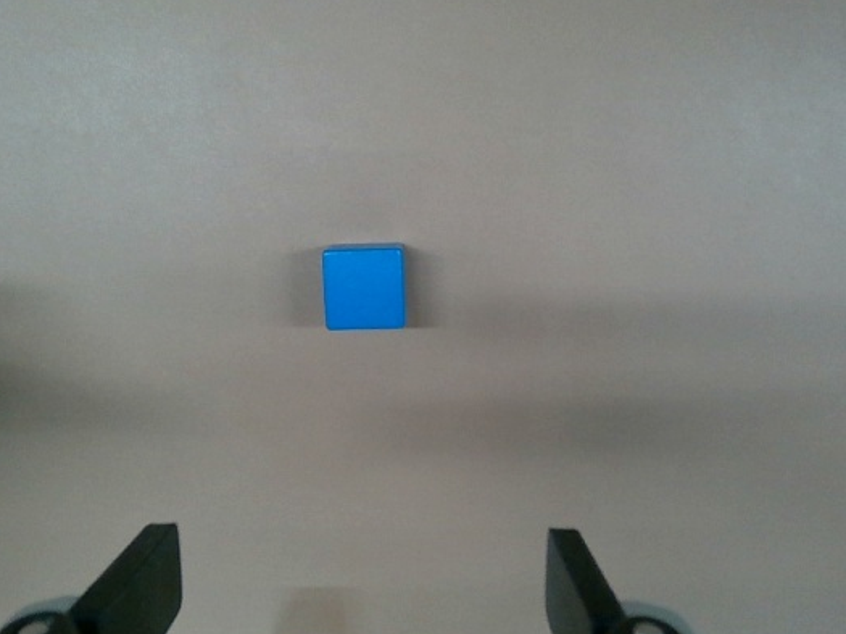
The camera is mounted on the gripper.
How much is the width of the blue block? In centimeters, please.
~5.1 cm
